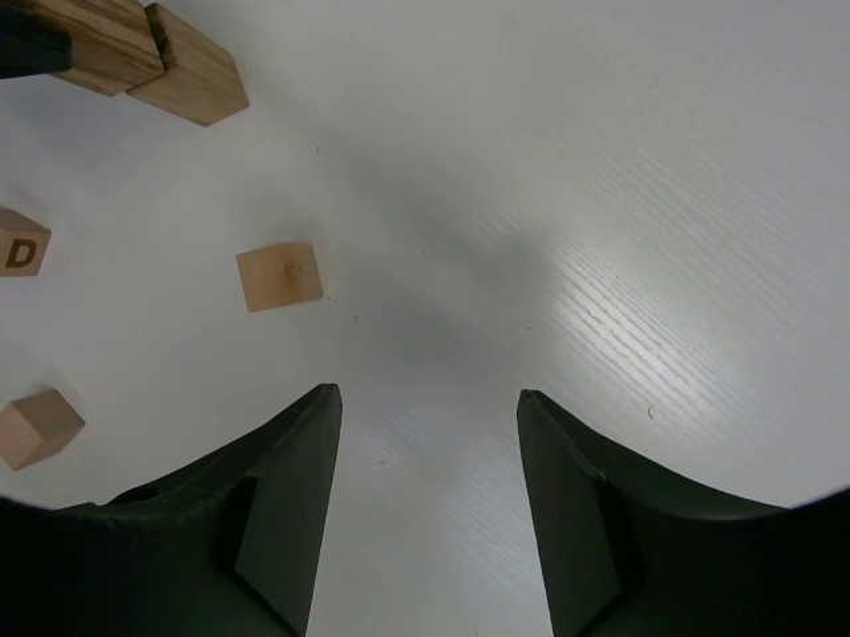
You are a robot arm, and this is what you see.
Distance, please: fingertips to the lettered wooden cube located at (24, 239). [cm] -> 27.7 centimetres
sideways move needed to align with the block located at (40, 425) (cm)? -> Left by 22.0 centimetres
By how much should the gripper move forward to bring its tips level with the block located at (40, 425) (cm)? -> 7.0 centimetres
